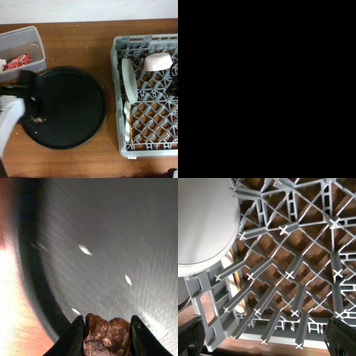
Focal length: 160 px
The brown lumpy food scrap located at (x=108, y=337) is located 14 mm from the end effector's fingertips.
